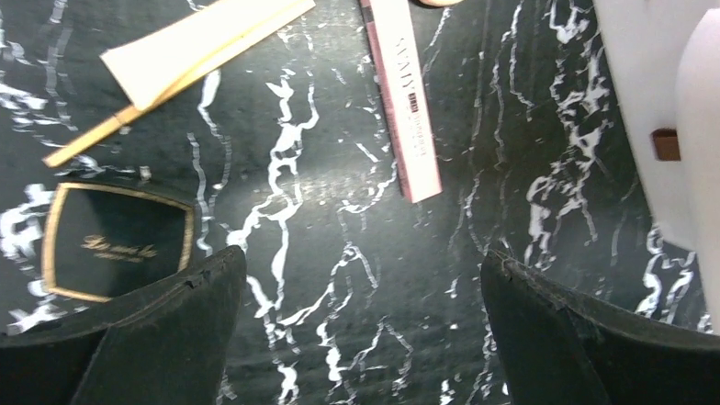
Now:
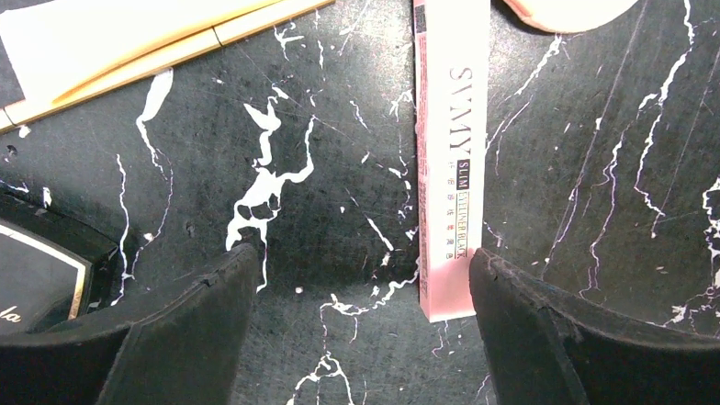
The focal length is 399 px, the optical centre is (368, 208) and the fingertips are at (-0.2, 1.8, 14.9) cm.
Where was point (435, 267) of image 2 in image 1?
[409, 166]
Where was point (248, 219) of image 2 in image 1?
[281, 159]
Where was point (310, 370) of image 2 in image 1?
[339, 259]
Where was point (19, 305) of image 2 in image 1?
[153, 243]
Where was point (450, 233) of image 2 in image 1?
[414, 141]
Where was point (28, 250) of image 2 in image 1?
[151, 205]
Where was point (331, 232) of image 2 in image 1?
[336, 157]
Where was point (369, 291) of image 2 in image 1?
[367, 193]
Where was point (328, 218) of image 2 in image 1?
[333, 148]
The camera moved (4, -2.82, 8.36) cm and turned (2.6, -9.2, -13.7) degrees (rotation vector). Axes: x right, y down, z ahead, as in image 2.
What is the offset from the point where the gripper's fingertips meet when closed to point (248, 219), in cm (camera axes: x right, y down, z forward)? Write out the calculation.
Same point in image 1: (281, 159)
Lens distortion: small
With the camera's turn undone = (281, 159) rotated by (-2.6, 9.2, 13.7) degrees = (358, 167)
Parallax in x = 358 - 248 = 110 px
Pixels from centre = 358 - 368 = -10 px
Depth = (focal length * move right - pixels from centre * move ahead) / parallax = (399 * 4 - (-10) * 8.36) / 110 = (1596 - (-83.6)) / 110 = 1679.6 / 110 = 15.3 cm
Right of the camera = (x - centre x) * depth / focal length = (248 - 368) * 15.3 / 399 = -4.6 cm
Down from the camera = (y - centre y) * depth / focal length = (219 - 208) * 15.3 / 399 = 0.4 cm
From the fingertips = (right, down, depth) - fingertips = (-4.6, 0.4, 15.3) - (-0.2, 1.8, 14.9) = (-4.4, -1.4, 0.4) cm
Would closing now pinch that exact spot? maybe
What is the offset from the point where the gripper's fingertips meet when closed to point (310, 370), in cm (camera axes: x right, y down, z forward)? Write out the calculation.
Same point in image 1: (339, 259)
Lens distortion: small
With the camera's turn undone = (339, 259) rotated by (-2.6, 9.2, 13.7) degrees = (389, 277)
Parallax in y = 277 - 370 = -93 px
Pixels from centre = 277 - 208 = 69 px
Depth = (focal length * move down - pixels from centre * move ahead) / parallax = (399 * (-2.82) - 69 * 8.36) / (-93) = (-1125.18 - 576.84) / (-93) = -1702.02 / (-93) = 18.3 cm
Right of the camera = (x - centre x) * depth / focal length = (310 - 368) * 18.3 / 399 = -2.7 cm
Down from the camera = (y - centre y) * depth / focal length = (370 - 208) * 18.3 / 399 = 7.4 cm
From the fingertips = (right, down, depth) - fingertips = (-2.7, 7.4, 18.3) - (-0.2, 1.8, 14.9) = (-2.5, 5.6, 3.4) cm
Would closing now pinch that exact spot? no
